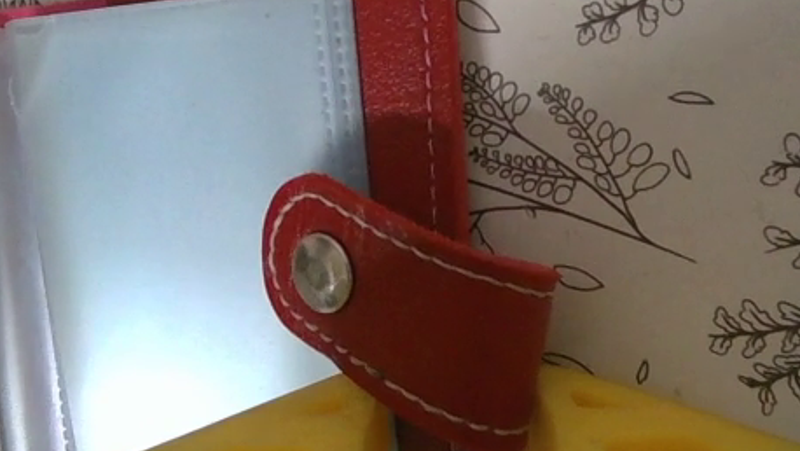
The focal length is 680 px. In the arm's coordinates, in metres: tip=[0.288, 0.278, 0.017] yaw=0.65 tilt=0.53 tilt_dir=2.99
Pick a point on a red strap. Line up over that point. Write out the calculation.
Red strap: at (441, 326)
Spot straight below the gripper: (457, 397)
Offset right in the picture: about 0.005 m, after correcting for the viewing angle (in raw pixels, the point is left of the landing spot)
Offset up in the picture: about 0.016 m
Picture right, in the arm's axes = (cos(yaw), sin(yaw)) = (cos(0.65), sin(0.65)) = (0.796, 0.605)
Picture up, in the arm's axes = (-sin(yaw), cos(yaw)) = (-0.605, 0.796)
Move = offset right * picture right + offset up * picture up = 0.005 * (0.796, 0.605) + 0.016 * (-0.605, 0.796) = (-0.006, 0.016) m
Target = tip + move = (0.288, 0.278) + (-0.006, 0.016) = (0.282, 0.294) m
Length of the move = sqrt((-0.006)^2 + 0.016^2) = 0.017 m
Lined up before moving (within 0.02 m)? 0.017 < 0.02, so yes
